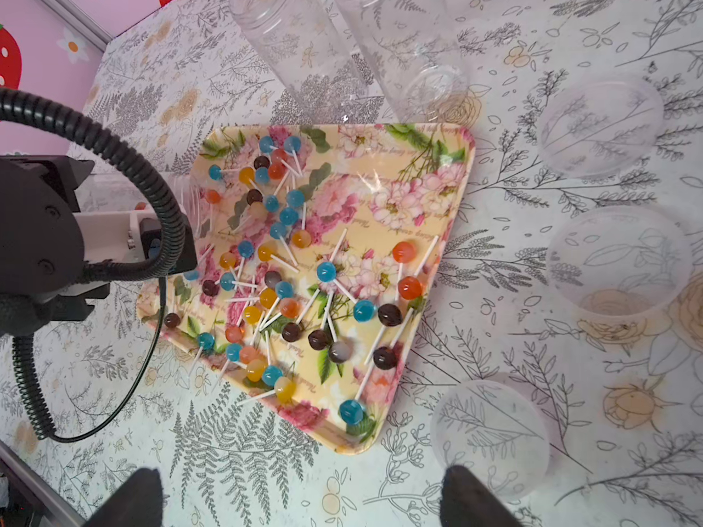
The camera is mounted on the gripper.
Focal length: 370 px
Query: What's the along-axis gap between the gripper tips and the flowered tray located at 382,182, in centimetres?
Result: 22.2 cm.
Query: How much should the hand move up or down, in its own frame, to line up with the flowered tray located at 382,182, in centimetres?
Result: Up 2.6 cm.
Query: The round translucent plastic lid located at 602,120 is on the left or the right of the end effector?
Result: Right.
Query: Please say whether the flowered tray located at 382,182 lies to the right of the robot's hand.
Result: Yes.
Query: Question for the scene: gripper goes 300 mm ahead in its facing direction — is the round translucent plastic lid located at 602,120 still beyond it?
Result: No.
